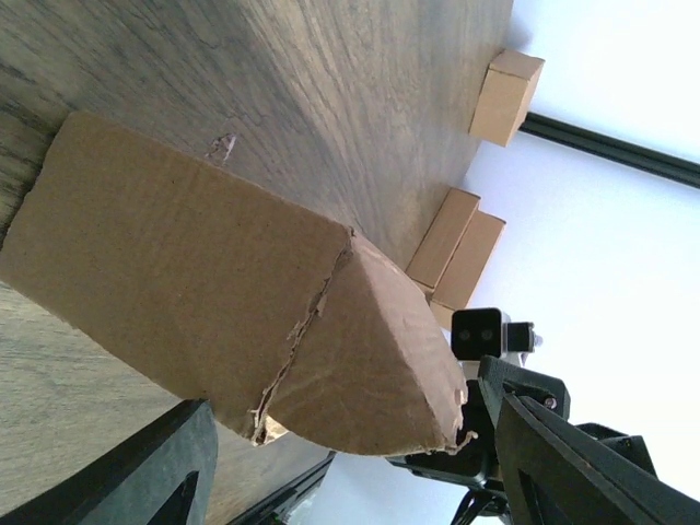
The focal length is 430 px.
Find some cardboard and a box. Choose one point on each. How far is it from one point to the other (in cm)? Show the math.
Cardboard: pixel (236, 295), depth: about 9.2 cm
Box: pixel (514, 71), depth: about 59.1 cm
Difference in the image plane: about 37.1 cm
Depth difference = 59.1 - 9.2 = 49.9 cm
Total distance = sqrt(difference in the image plane^2 + depth difference^2) = sqrt(37.1^2 + 49.9^2) = 62.2 cm
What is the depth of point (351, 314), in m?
0.09
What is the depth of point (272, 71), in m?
0.19
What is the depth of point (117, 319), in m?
0.10
